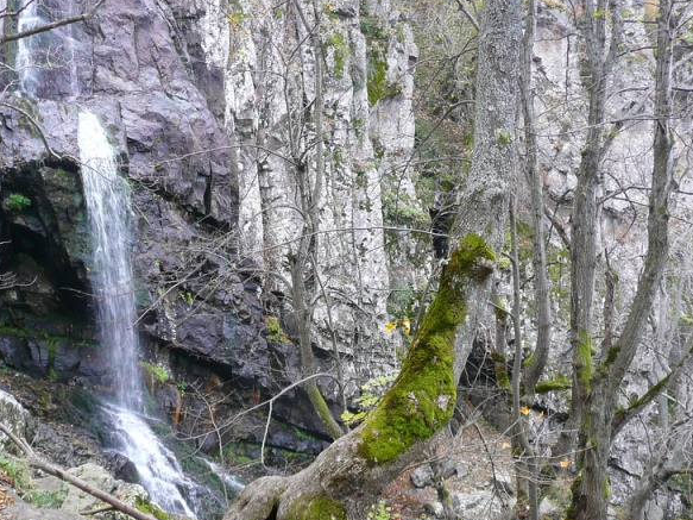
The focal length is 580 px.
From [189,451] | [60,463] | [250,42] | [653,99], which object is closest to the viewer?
[653,99]

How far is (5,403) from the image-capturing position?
7.94 meters

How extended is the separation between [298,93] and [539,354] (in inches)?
221

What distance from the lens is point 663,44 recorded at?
543 centimetres

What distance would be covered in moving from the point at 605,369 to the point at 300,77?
22.0ft

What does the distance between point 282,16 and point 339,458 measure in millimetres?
7298

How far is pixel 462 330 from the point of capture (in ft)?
13.8

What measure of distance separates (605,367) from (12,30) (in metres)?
14.4

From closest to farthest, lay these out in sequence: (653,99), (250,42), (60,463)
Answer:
1. (653,99)
2. (60,463)
3. (250,42)

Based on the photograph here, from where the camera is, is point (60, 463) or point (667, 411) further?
point (667, 411)

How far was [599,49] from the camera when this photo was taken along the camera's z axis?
634 cm

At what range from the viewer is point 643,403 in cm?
611

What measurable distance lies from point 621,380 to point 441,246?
444 inches

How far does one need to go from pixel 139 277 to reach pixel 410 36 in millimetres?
10898

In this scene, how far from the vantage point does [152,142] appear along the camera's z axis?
13797 mm

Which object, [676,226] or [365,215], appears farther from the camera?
[365,215]

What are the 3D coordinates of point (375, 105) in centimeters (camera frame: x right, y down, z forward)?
(78, -438, 1673)

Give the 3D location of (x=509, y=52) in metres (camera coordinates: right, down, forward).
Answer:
(1.15, -1.48, 4.30)

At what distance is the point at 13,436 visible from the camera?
3.63m

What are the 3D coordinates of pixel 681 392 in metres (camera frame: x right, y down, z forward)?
(7.09, 2.81, 12.99)

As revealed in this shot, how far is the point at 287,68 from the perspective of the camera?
6340 millimetres

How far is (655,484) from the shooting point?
1004 cm

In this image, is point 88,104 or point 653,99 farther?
point 88,104
